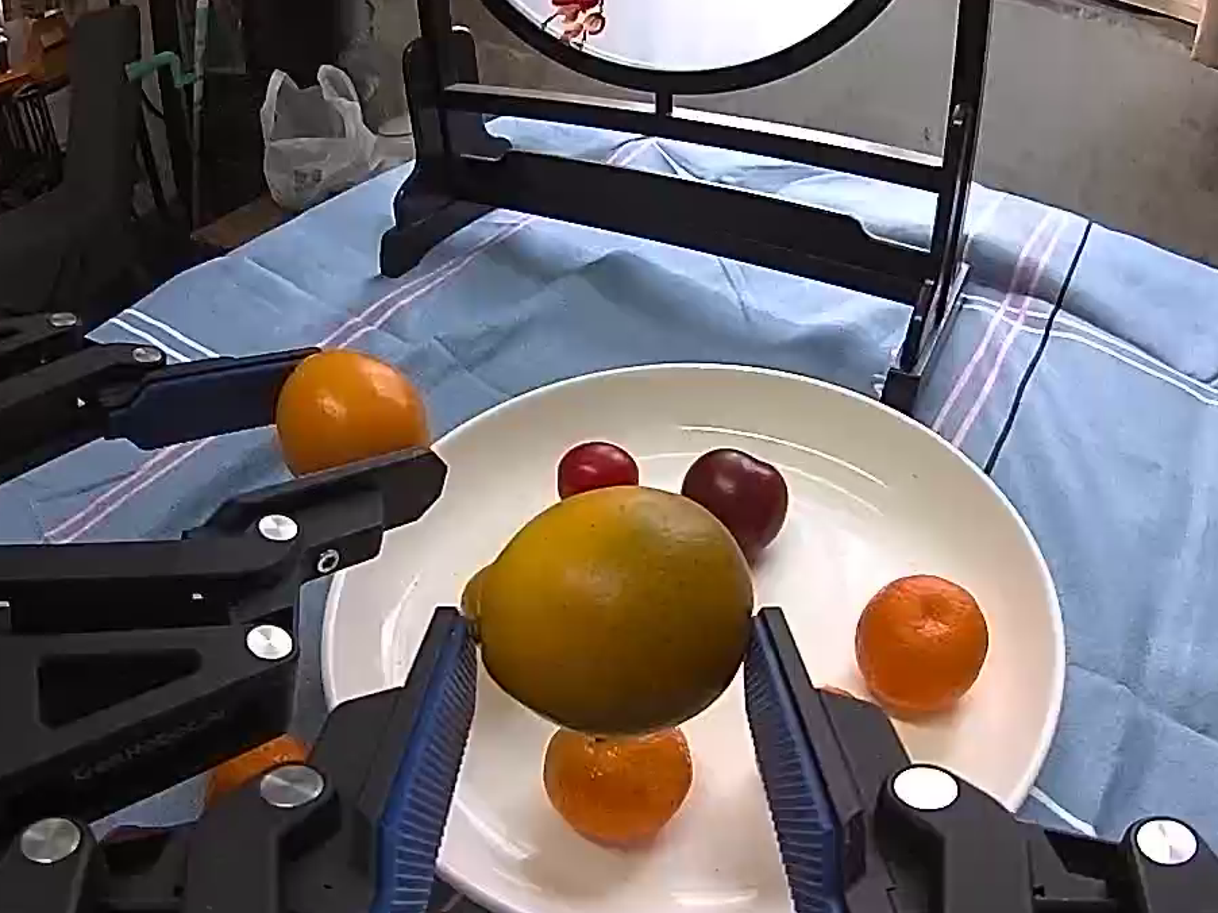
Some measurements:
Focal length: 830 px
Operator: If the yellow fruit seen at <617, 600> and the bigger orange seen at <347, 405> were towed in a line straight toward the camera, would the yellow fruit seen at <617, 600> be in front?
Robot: yes
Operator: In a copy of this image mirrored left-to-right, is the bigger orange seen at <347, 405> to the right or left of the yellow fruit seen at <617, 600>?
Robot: right
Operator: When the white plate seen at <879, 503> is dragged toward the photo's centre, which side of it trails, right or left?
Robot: right
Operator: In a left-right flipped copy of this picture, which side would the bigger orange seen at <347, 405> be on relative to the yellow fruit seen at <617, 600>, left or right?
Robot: right
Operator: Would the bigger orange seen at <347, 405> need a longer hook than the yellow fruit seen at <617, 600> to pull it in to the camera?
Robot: yes
